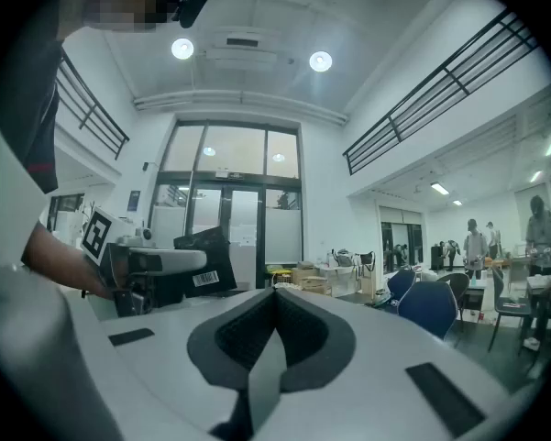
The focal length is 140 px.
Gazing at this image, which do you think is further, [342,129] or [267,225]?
[342,129]

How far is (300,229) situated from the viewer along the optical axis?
3628 millimetres

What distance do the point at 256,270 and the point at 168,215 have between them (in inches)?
100.59

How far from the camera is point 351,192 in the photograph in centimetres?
356.3

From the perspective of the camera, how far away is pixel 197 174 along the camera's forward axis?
3190 mm

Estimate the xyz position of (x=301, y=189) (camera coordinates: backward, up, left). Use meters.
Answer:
(-3.753, 0.863, -0.713)

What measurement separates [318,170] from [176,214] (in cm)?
388.6

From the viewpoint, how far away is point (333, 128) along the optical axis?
412.1cm

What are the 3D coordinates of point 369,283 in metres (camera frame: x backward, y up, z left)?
(-3.066, -1.670, -2.443)

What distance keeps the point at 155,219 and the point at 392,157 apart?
563.0 centimetres

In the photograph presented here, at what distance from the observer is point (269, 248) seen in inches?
132.75

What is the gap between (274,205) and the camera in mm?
3566

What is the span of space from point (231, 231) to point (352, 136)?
4.645 m

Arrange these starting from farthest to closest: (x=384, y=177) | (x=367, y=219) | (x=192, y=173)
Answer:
(x=367, y=219), (x=192, y=173), (x=384, y=177)

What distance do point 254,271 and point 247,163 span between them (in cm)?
281.5

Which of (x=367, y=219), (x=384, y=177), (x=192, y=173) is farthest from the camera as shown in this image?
(x=367, y=219)

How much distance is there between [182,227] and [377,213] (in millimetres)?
5648

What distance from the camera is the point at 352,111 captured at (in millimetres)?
3528

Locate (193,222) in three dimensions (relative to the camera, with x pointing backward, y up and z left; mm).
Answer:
(-3058, -51, 1959)

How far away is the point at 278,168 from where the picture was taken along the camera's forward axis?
3.751 m

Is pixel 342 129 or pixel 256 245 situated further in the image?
pixel 342 129

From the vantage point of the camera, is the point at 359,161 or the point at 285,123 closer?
the point at 359,161

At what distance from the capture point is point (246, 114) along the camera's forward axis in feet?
11.766
